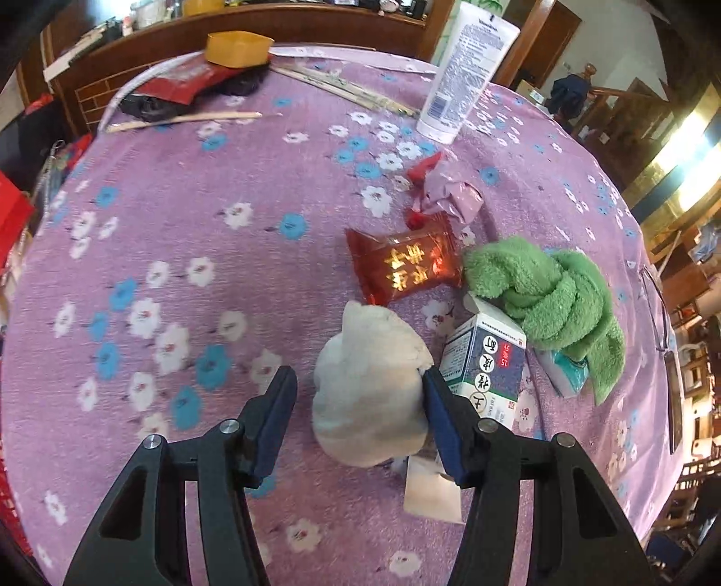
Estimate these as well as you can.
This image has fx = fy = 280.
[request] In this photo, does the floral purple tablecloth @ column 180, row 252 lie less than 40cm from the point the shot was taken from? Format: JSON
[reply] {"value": true}
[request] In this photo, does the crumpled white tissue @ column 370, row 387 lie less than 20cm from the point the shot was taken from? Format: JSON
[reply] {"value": true}
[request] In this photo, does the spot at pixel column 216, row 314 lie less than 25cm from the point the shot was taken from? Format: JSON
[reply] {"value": true}
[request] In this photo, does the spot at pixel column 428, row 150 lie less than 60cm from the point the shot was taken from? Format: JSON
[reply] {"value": true}
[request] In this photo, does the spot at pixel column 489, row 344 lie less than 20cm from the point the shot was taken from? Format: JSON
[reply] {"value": true}
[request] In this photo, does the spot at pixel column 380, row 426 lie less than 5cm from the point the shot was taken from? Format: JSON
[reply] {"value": false}
